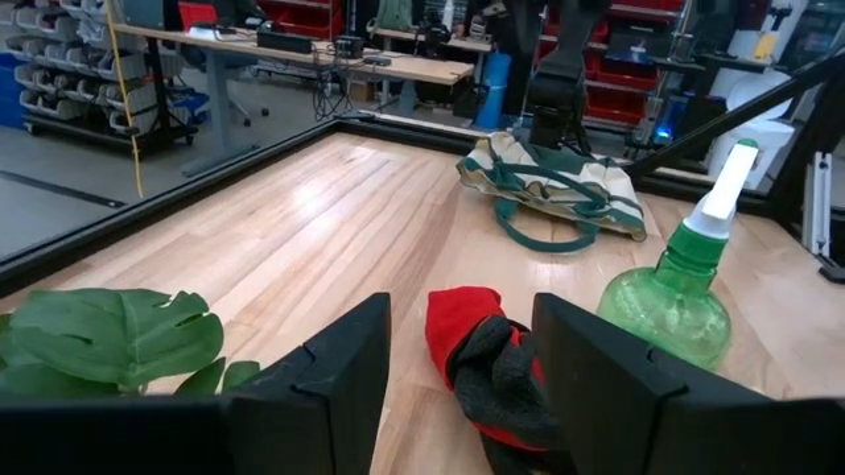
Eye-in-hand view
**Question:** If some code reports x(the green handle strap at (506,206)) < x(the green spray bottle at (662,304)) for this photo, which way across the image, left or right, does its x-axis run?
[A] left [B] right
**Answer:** [B]

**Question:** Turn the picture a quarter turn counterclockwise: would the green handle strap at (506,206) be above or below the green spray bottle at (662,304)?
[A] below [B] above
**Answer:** [A]

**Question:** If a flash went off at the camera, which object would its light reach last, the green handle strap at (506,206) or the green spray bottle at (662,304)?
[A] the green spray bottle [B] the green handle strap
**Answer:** [B]

